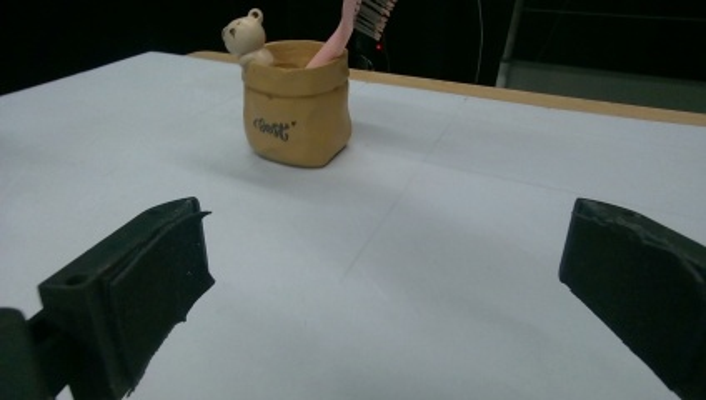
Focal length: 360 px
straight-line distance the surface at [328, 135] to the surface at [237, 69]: 29.3 centimeters
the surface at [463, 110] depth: 36.3 centimeters
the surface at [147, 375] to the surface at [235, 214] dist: 10.8 centimeters
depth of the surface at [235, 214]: 23.7 centimeters
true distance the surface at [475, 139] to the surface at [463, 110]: 6.4 centimeters
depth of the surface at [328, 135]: 26.9 centimeters
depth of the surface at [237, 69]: 49.1 centimeters
